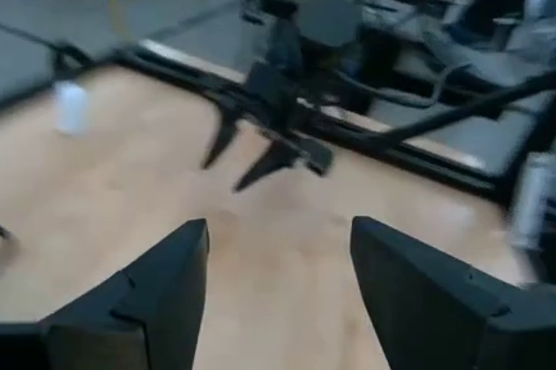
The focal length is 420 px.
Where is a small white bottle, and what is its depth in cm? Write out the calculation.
Location: (72, 95)
Endpoints: (71, 82), (71, 135)
Size in pixels = 135 - 82 = 53 px
Actual size ≈ 7.0 cm
Distance = focal length × actual size / size in pixels = 420 × 7.0 / 53 = 55.5 cm
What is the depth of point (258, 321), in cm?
38.3
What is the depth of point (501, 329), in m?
0.06
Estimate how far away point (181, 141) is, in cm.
61.4
